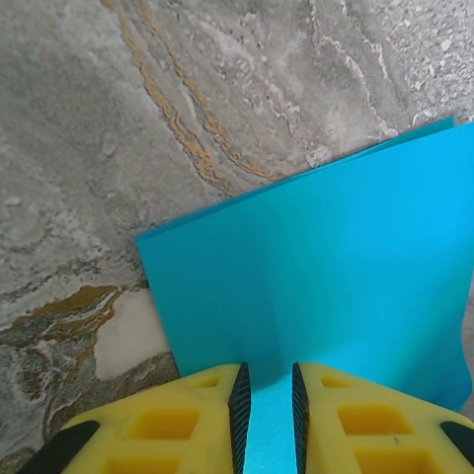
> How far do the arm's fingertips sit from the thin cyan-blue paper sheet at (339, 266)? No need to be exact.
~3 cm.
